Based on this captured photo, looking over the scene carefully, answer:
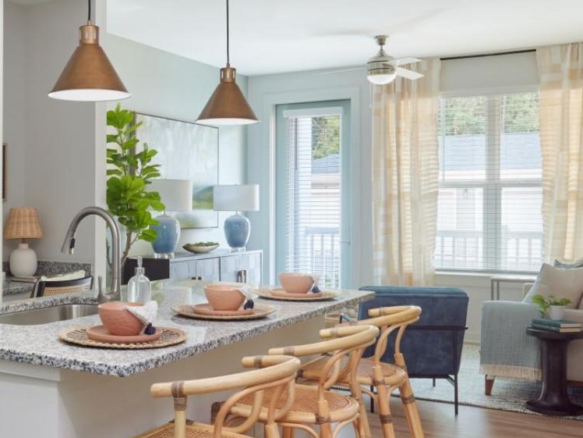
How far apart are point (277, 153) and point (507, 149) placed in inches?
89.5

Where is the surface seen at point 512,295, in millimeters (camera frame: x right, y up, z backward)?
(1968, -697, -7739)

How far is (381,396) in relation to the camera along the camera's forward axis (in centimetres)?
292

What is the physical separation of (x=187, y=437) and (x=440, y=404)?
357 cm

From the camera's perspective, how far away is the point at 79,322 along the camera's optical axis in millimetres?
2395

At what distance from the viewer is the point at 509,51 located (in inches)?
306

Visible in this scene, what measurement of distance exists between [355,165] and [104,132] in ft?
12.1

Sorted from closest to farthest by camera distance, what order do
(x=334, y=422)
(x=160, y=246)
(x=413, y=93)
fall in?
(x=334, y=422) < (x=160, y=246) < (x=413, y=93)

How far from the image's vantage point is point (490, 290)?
7820 millimetres

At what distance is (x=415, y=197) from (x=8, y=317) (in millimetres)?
5906

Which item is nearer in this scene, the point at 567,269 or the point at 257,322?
the point at 257,322

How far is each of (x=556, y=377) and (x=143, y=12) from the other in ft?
12.0

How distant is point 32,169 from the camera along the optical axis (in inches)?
204

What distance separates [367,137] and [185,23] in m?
2.78

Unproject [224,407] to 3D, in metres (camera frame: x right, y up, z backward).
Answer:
(-0.16, -0.43, -1.80)

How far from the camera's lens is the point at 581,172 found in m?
7.46

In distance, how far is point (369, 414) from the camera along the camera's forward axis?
16.1 ft

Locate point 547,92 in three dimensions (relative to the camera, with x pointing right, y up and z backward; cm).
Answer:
(223, 114, -759)

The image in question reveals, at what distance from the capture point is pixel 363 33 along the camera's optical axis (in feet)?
21.8

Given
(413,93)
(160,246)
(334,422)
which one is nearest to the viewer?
(334,422)

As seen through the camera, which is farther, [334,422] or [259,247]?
[259,247]

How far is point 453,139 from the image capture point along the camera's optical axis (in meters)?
8.05

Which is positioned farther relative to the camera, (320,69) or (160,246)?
(320,69)
